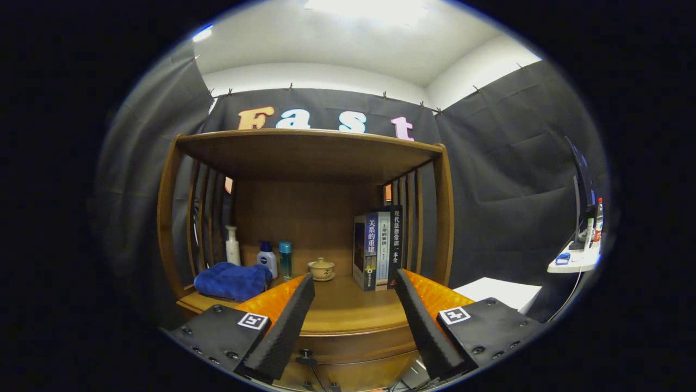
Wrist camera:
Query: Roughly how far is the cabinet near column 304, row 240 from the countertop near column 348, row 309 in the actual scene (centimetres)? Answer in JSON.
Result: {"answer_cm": 32.2}
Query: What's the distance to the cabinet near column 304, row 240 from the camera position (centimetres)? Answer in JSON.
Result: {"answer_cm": 57.2}
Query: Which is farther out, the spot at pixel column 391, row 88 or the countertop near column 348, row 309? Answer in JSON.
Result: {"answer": "spot at pixel column 391, row 88"}
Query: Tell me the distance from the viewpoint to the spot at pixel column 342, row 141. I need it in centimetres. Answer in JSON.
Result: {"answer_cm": 29.3}
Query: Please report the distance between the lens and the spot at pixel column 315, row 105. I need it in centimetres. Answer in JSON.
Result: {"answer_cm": 97.4}
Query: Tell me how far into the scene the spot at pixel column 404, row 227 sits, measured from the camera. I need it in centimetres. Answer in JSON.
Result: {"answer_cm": 45.4}
